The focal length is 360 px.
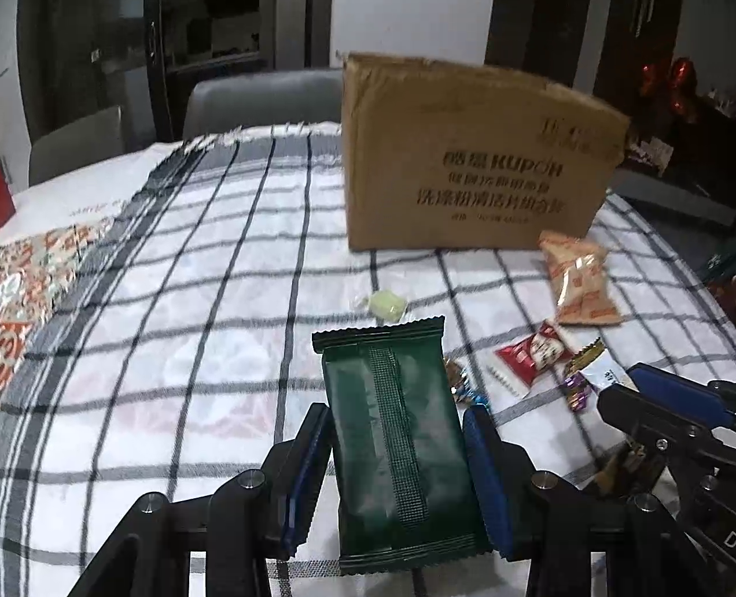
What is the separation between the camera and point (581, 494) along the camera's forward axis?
0.061 metres

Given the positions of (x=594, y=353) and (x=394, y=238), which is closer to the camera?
(x=594, y=353)

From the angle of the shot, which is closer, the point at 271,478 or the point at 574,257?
the point at 271,478

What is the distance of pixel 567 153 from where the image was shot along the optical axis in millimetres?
232

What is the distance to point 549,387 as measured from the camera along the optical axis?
197 mm

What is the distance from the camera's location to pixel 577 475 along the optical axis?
15.2 centimetres

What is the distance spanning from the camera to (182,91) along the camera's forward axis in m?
2.570

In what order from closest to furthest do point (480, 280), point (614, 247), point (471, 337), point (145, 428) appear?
point (145, 428) → point (471, 337) → point (480, 280) → point (614, 247)

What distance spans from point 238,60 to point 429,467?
3.417 metres

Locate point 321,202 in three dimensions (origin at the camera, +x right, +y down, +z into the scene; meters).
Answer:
(-0.049, -0.100, 0.361)

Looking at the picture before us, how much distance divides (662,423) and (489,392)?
4.35 inches

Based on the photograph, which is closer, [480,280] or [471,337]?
[471,337]

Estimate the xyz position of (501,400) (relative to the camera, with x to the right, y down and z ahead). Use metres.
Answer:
(0.077, 0.059, 0.191)

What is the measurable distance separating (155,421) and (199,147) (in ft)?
1.720

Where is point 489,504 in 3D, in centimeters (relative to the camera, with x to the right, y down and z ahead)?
(2.9, 5.1, 7.4)

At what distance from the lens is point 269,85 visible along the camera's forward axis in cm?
59.9

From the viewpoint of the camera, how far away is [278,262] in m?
0.284

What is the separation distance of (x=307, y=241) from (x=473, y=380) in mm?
185

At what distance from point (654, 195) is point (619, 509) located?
8.971ft

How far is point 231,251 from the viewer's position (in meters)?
0.295

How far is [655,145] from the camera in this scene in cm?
172.5

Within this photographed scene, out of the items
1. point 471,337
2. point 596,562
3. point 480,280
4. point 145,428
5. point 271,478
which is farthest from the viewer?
point 480,280
